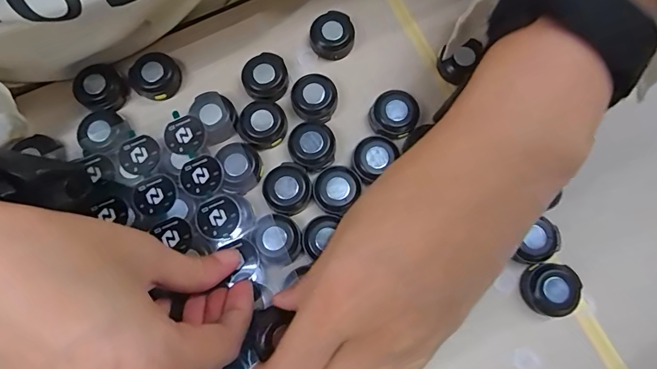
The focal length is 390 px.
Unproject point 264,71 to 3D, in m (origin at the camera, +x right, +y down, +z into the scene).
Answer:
(-0.041, -0.072, 0.247)

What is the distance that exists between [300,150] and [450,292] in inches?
5.00

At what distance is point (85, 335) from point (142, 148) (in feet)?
0.432

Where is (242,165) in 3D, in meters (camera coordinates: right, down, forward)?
(-0.052, -0.011, 0.235)

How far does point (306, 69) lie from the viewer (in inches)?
10.14

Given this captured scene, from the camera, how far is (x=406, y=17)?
26.6cm

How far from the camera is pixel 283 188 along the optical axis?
9.05 inches

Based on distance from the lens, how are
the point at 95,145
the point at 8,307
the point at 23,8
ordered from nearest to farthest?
the point at 8,307 → the point at 23,8 → the point at 95,145

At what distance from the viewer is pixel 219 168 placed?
0.230 meters

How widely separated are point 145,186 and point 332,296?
5.70 inches

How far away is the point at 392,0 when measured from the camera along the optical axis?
0.884 feet

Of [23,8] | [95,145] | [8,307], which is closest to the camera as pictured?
[8,307]

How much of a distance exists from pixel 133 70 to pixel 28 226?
143 millimetres

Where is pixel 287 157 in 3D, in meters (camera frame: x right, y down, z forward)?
(-0.026, -0.017, 0.248)

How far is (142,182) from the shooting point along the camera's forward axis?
0.750 ft

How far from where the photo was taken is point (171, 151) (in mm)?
232

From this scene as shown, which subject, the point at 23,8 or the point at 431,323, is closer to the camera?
the point at 431,323

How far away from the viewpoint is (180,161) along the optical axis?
232mm

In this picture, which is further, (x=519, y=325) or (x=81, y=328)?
(x=519, y=325)

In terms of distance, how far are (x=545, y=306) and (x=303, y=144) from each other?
0.543ft

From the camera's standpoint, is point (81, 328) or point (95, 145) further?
point (95, 145)

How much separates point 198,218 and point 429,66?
0.178 meters

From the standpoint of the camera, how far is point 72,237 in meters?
0.140
